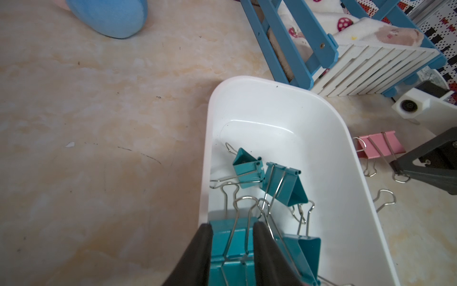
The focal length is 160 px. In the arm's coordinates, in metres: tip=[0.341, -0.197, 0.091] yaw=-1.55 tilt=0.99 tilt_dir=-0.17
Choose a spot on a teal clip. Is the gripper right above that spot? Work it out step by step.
Teal clip: at (233, 248)
Going straight down, the gripper lands at: (212, 232)
Gap right in the picture ≈ 0.024 m
Gap up in the picture ≈ -0.012 m
Picture right, in the arm's axes = (cos(yaw), sin(yaw)) = (cos(-1.55), sin(-1.55)) = (0.021, -1.000)
Picture up, in the arm's axes = (-sin(yaw), cos(yaw)) = (1.000, 0.021)
Move = gap right × picture right + gap up × picture up = 0.024 × (0.021, -1.000) + (-0.012) × (1.000, 0.021) = (-0.011, -0.024) m
New position = tip + move = (0.341, -0.197) + (-0.011, -0.024) = (0.330, -0.221) m
Length of the move = √((-0.011)² + (-0.024)²) = 0.026 m
Lined up (within 0.02 m)? 0.026 ≥ 0.02, so no
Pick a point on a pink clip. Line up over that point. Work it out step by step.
Pink clip: at (380, 147)
Going straight down, the gripper lands at: (212, 232)
Gap right in the picture ≈ 0.240 m
Gap up in the picture ≈ 0.102 m
Picture right, in the arm's axes = (cos(yaw), sin(yaw)) = (cos(-1.55), sin(-1.55)) = (0.021, -1.000)
Picture up, in the arm's axes = (-sin(yaw), cos(yaw)) = (1.000, 0.021)
Move = gap right × picture right + gap up × picture up = 0.240 × (0.021, -1.000) + 0.102 × (1.000, 0.021) = (0.107, -0.238) m
New position = tip + move = (0.341, -0.197) + (0.107, -0.238) = (0.448, -0.435) m
Length of the move = √(0.107² + (-0.238)²) = 0.261 m
Already lined up (within 0.02 m)? 0.261 ≥ 0.02, so no
